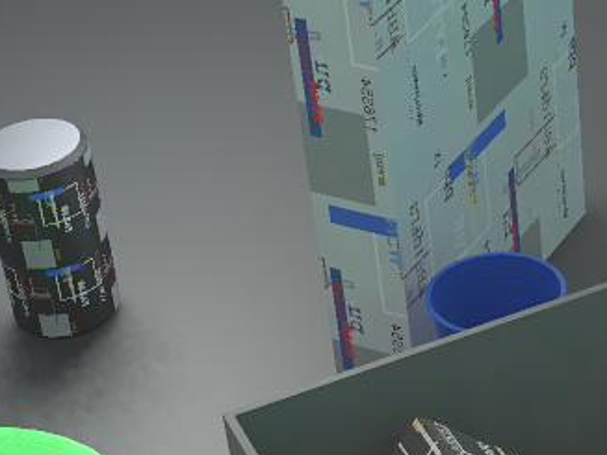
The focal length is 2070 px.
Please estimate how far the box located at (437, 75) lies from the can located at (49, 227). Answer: 0.26 m
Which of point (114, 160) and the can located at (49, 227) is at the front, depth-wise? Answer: the can located at (49, 227)
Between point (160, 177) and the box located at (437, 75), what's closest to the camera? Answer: the box located at (437, 75)
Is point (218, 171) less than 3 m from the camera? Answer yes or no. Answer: yes
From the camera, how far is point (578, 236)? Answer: 1.30 m
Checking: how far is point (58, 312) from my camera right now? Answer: 1.26 m
